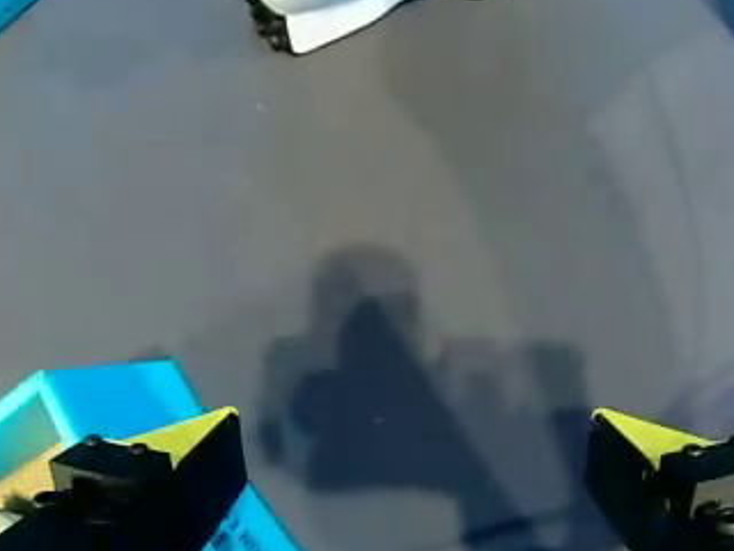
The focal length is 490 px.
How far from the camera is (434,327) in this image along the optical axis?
0.32 metres

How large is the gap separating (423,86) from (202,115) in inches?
6.62

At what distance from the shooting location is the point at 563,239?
32.0 cm

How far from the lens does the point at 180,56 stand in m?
0.35

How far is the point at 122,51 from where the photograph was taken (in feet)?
1.15

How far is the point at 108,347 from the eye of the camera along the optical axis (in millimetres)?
325

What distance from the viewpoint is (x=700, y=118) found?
12.78 inches

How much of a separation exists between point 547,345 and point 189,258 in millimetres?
256

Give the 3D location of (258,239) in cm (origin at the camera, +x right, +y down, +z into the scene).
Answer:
(-7.5, -2.4, 32.9)

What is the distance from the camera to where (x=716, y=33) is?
0.33 metres

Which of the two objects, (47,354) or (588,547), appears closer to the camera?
(588,547)

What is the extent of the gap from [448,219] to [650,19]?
27.2 centimetres

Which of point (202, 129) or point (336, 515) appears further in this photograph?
point (202, 129)

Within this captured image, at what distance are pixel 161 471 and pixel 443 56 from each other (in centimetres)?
34.5

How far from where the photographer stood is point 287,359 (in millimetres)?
320

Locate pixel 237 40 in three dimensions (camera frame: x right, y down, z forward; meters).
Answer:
(-0.108, -0.185, 0.347)

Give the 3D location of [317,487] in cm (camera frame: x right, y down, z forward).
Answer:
(-3.6, 14.5, 31.0)

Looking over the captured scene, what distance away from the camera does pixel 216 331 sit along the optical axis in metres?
0.32

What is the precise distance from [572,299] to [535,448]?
0.11 metres

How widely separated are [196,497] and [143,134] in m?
0.33
